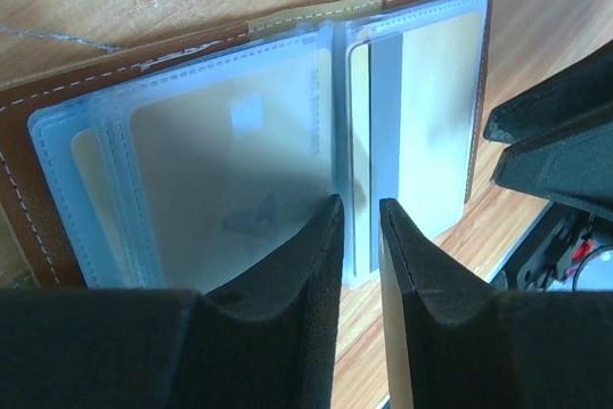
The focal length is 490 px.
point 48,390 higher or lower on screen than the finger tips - lower
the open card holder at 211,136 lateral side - left
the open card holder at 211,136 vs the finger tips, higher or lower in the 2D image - higher
